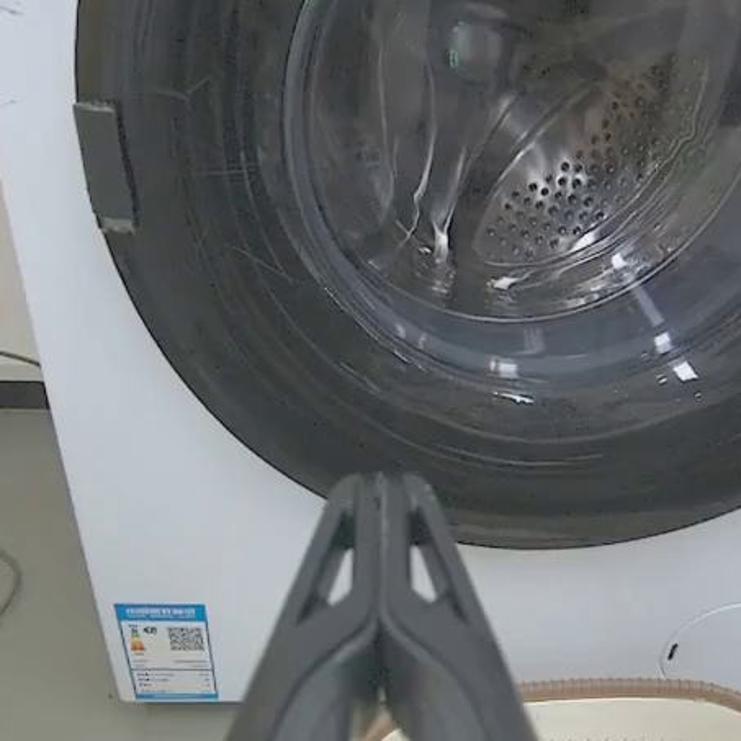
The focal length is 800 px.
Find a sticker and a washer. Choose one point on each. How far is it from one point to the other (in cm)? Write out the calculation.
Sticker: at (162, 628), depth ≈ 62.0 cm
Washer: at (547, 182), depth ≈ 48.9 cm
Difference in the image plane ≈ 40.7 cm
Depth difference = 62.0 - 48.9 = 13.1 cm
Distance = √(difference in the image plane² + depth difference²) = √(40.7² + 13.1²) = 42.8 cm
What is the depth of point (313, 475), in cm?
50.1
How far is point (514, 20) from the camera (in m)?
0.433
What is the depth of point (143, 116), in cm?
38.8
